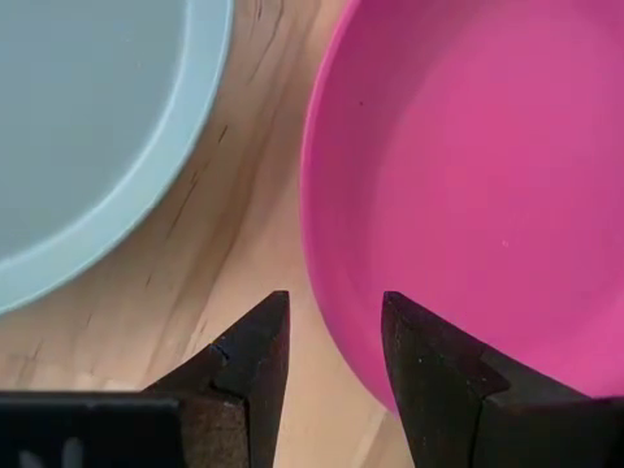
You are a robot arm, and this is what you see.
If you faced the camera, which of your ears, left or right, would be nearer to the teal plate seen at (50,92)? Right
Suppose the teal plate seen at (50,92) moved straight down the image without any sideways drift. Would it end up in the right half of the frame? No
